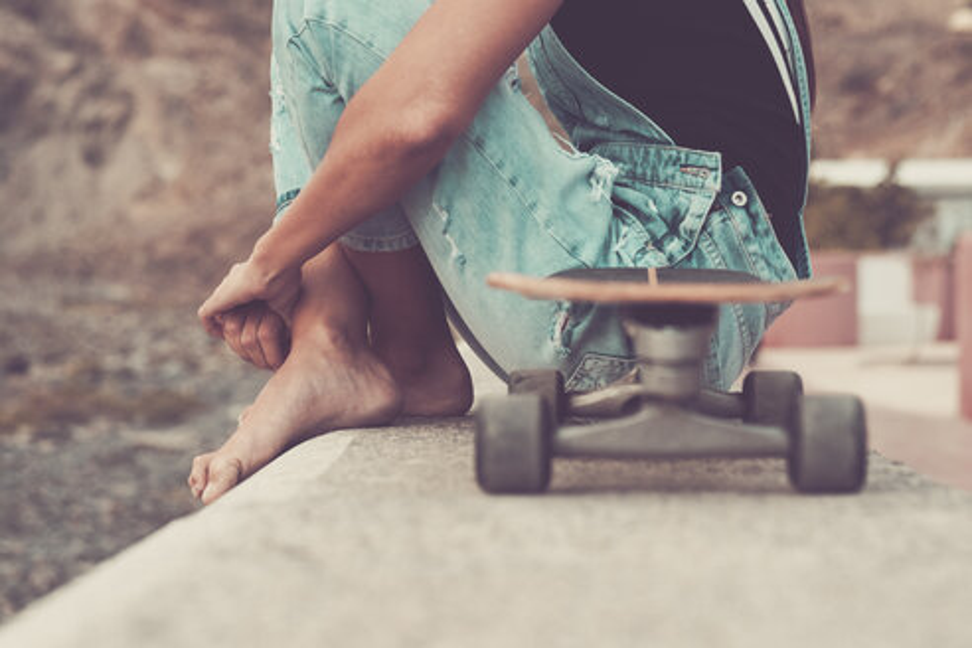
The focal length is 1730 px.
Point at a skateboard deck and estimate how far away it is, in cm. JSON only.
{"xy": [660, 285], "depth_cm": 109.7}
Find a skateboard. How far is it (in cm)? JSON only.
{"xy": [666, 388], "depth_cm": 111.5}
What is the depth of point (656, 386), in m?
1.117
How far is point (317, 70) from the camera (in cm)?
136.1
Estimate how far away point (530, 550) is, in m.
1.035
